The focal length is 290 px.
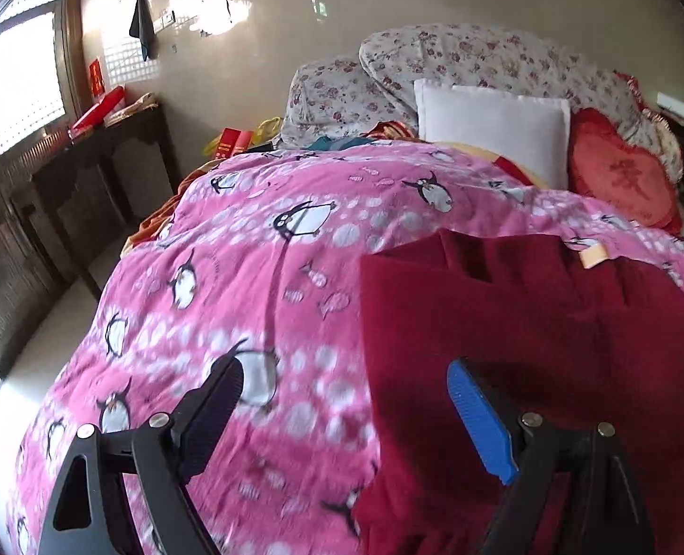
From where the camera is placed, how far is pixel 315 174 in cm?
28.1

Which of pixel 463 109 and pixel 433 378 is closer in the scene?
pixel 433 378

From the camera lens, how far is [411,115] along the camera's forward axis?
0.64 m

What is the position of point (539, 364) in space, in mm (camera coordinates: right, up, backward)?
(100, -44, -118)

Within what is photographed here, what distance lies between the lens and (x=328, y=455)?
14.7cm

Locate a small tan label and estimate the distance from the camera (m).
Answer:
[593,255], 0.169 m

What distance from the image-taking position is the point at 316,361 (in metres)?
0.17

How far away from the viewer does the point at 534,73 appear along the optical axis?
1.609 feet

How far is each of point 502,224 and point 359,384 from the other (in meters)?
0.21

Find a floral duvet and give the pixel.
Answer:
[466,57]

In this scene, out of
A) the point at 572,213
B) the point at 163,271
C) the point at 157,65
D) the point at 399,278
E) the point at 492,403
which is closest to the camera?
the point at 492,403

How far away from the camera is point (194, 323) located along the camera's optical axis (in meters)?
0.20

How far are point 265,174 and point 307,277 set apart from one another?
0.22m

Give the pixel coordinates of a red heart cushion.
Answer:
[622, 175]

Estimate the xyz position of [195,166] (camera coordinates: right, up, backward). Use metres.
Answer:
(-0.813, 0.616, -1.390)

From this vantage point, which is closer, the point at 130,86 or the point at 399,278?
the point at 399,278

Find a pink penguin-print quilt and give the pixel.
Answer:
[254, 255]

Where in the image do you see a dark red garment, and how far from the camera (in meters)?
(513,321), 0.133 meters

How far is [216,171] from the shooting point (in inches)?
16.37

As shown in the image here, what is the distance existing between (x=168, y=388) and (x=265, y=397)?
7.8 cm

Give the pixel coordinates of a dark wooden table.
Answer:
[58,174]

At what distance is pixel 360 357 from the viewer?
16.4 cm

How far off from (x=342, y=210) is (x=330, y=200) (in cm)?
2.0
